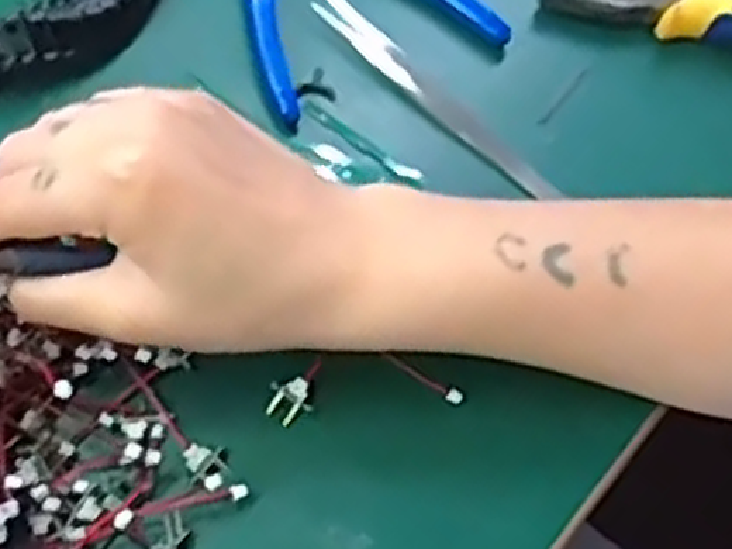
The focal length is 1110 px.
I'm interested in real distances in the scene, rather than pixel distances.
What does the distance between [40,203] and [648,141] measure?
26.4 cm

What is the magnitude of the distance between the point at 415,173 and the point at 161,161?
14.2cm

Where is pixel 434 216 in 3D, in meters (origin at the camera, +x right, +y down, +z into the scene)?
(0.020, -0.018, 0.351)

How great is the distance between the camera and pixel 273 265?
0.32 metres

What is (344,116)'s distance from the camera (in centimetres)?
43.2

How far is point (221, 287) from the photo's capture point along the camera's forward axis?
31.9 centimetres

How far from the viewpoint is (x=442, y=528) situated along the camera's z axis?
367mm

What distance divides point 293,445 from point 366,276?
0.07 m

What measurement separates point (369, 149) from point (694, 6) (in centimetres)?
14.2

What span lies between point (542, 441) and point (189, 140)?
159 millimetres

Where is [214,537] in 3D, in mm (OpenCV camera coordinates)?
(-50, 85, 354)

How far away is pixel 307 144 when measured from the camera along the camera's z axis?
1.396ft

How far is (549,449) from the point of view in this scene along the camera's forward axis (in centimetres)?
37.9

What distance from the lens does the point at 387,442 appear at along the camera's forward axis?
37.7cm

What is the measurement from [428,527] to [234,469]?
0.219 feet

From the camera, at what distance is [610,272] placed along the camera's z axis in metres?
0.35

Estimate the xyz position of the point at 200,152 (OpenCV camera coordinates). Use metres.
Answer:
(-0.048, -0.035, 0.315)

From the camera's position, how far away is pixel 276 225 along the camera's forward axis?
32.2cm
